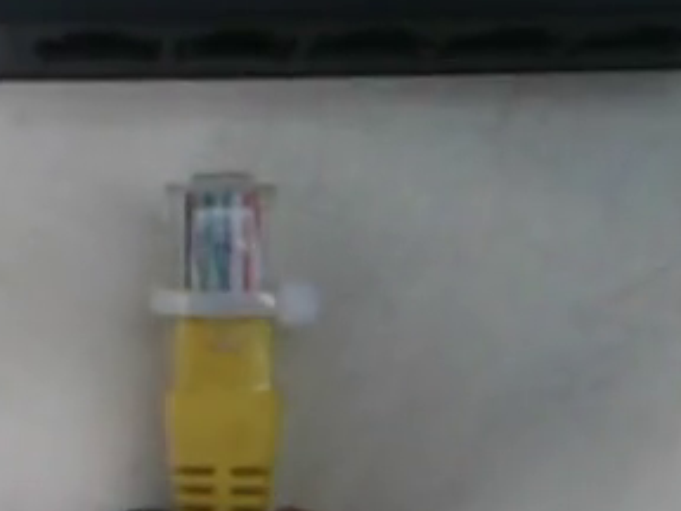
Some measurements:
The distance from the camera to the surface at (329, 3) is 10.4 cm.
Of the surface at (249, 1) and the surface at (585, 86), the lower depth value goes to the surface at (249, 1).
The photo places the surface at (488, 50) at a depth of 11.7 cm.
Of the surface at (178, 17) and the surface at (204, 102), the more distant from the viewpoint is the surface at (204, 102).
